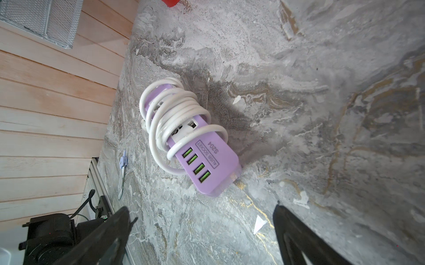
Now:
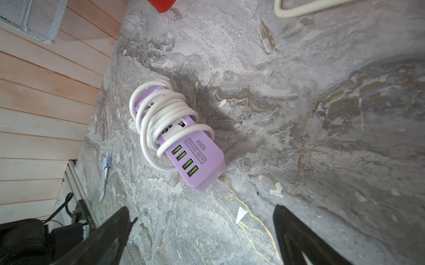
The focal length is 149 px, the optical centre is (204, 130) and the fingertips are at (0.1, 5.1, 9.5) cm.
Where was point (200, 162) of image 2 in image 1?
[212, 167]
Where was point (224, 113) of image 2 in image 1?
[238, 111]
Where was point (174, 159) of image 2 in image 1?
[185, 163]
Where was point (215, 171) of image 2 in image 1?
[228, 176]
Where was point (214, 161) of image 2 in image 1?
[228, 165]
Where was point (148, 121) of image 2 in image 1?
[157, 122]
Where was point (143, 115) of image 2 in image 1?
[153, 115]
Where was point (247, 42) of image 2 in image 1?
[264, 29]
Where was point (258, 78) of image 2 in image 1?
[278, 70]
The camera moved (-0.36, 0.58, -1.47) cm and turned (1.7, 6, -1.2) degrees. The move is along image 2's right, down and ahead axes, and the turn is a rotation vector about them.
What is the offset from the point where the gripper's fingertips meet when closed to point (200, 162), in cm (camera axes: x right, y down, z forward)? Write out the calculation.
Same point in image 1: (212, 167)
Lens distortion: small, but non-square pixels can throw off triangulation
Depth by eye: about 16.1 cm
Right of the camera: about -0.4 cm
Down from the camera: about 3.3 cm
From the fingertips = (right, down, depth) - fingertips = (-0.4, 3.3, 16.1) - (0.1, 5.1, 9.5) = (-0.5, -1.8, 6.6) cm
Would closing now pinch that exact spot? no
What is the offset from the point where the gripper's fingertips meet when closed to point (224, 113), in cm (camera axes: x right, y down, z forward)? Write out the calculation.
Same point in image 1: (238, 111)
Lens distortion: small
Corrected for the turn = (238, 111) rotated by (-1.7, -6, 1.2) degrees = (222, 116)
Parallax in y = 116 - 113 = 3 px, too small to triangulate
Depth by eye: about 20.6 cm
Right of the camera: about 2.8 cm
Down from the camera: about -2.2 cm
From the fingertips = (right, down, depth) - fingertips = (2.8, -2.2, 20.6) - (0.1, 5.1, 9.5) = (2.7, -7.3, 11.1) cm
Would closing now pinch that exact spot? no
